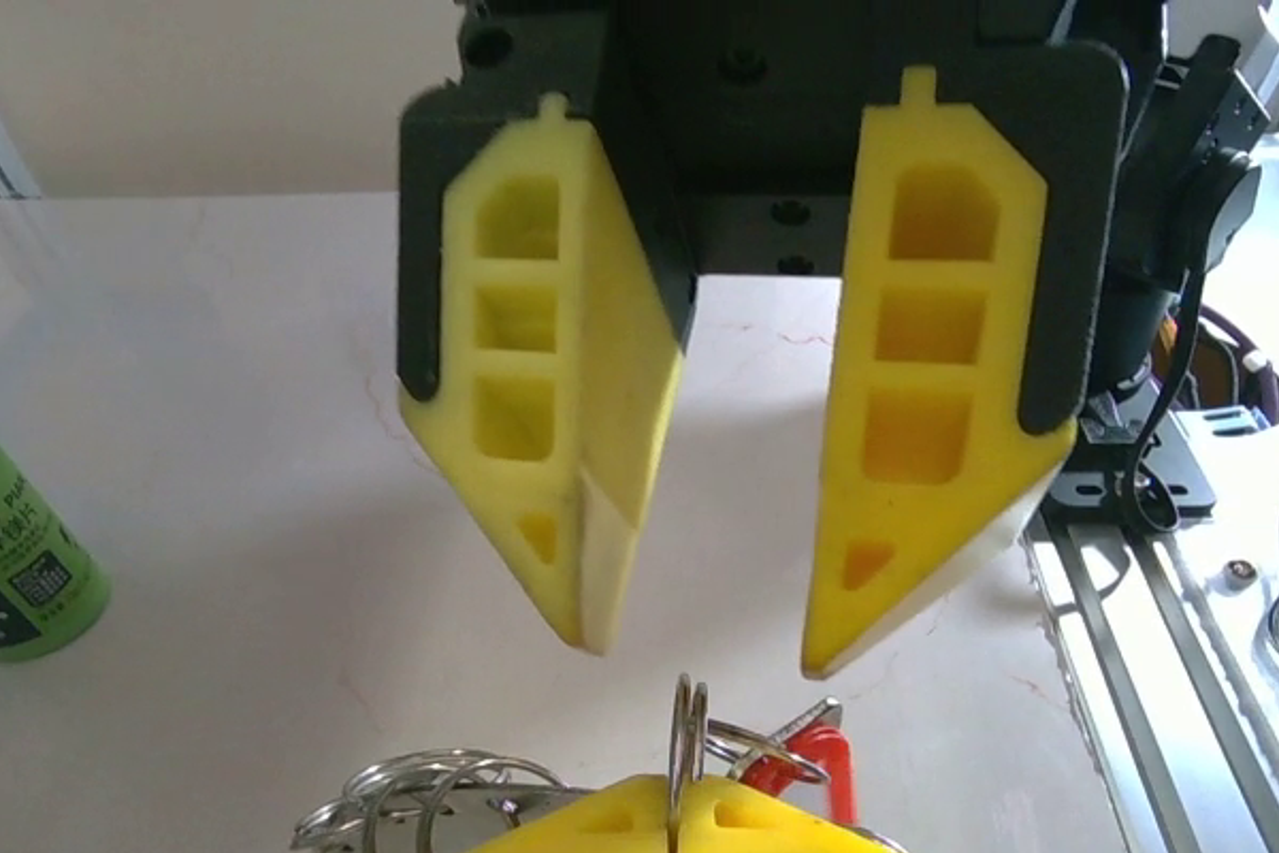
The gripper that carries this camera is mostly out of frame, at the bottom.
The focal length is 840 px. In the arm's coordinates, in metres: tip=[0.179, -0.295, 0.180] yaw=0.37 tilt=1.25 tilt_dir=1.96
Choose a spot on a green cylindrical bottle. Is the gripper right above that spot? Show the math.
Green cylindrical bottle: pixel (43, 587)
Going straight down, the gripper lands: below the picture
Offset right in the picture ≈ -0.242 m
Offset up in the picture ≈ 0.161 m
Picture right, in the arm's axes = (cos(yaw), sin(yaw)) = (cos(0.37), sin(0.37)) = (0.932, 0.362)
Picture up, in the arm's axes = (-sin(yaw), cos(yaw)) = (-0.362, 0.932)
Move = offset right × picture right + offset up × picture up = -0.242 × (0.932, 0.362) + 0.161 × (-0.362, 0.932) = (-0.284, 0.062) m
New position = tip + move = (0.179, -0.295) + (-0.284, 0.062) = (-0.105, -0.233) m
Length of the move = √((-0.284)² + 0.062²) = 0.291 m
Lined up (within 0.02 m)? 0.291 ≥ 0.02, so no
